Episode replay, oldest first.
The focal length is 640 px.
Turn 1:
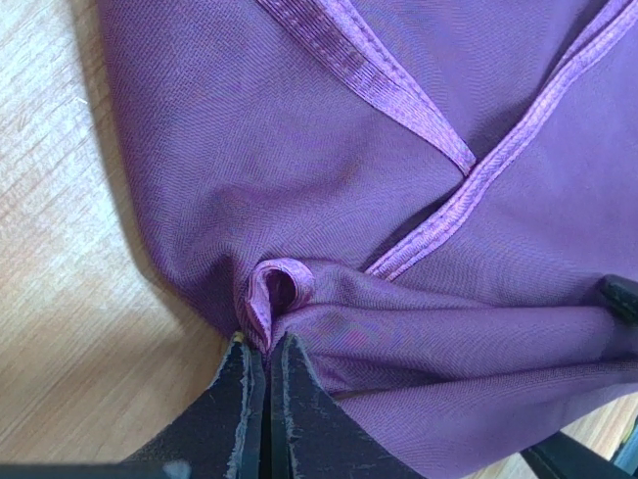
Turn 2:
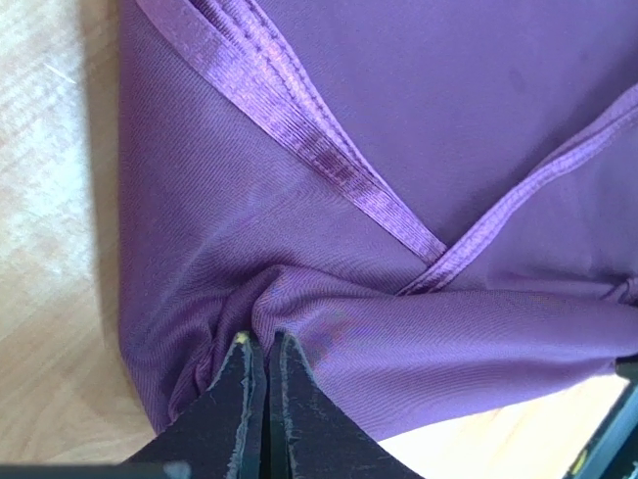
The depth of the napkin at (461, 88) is 20.3 centimetres.
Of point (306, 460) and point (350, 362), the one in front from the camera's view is point (306, 460).
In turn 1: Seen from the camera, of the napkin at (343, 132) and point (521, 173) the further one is point (521, 173).
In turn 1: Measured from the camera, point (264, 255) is 14.6 centimetres away.
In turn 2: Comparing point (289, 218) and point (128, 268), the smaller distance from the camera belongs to point (128, 268).
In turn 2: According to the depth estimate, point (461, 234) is 20.6 centimetres from the camera.
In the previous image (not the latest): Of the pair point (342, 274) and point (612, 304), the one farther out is point (612, 304).
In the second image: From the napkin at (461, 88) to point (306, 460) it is 15.3 centimetres.
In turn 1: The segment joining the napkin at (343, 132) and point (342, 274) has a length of 3.5 centimetres.
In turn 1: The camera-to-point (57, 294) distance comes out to 12.6 centimetres.
